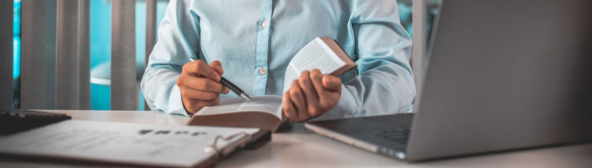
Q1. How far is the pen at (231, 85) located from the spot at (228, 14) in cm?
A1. About 35.0 centimeters.

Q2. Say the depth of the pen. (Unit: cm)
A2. The camera is 80.3 centimeters from the pen.

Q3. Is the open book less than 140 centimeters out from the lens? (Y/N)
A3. Y

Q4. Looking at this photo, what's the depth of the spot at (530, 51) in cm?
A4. 48.5 centimeters or so.

